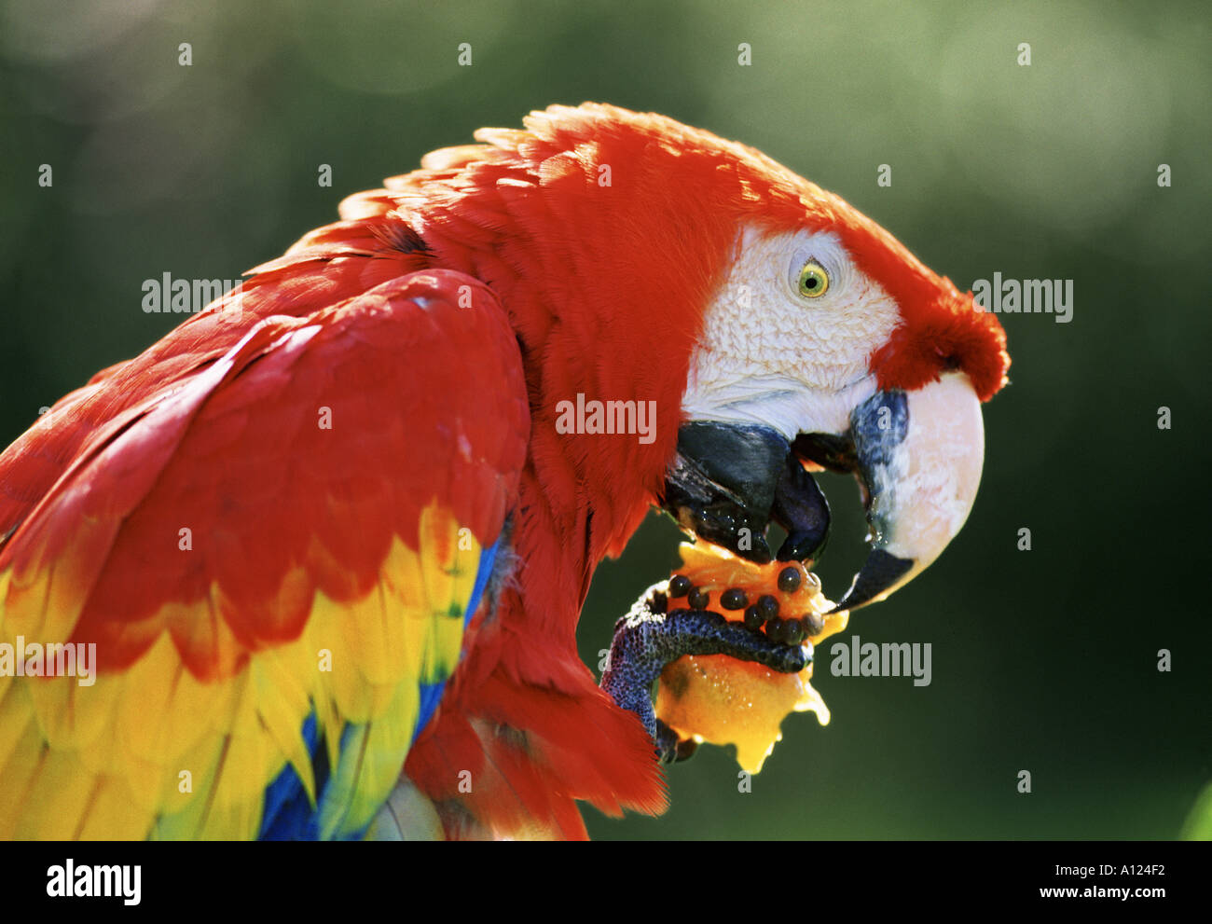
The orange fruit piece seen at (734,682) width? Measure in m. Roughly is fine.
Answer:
Maybe 0.04 m.
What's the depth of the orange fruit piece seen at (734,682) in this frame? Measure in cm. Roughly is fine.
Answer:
That's 50 cm.
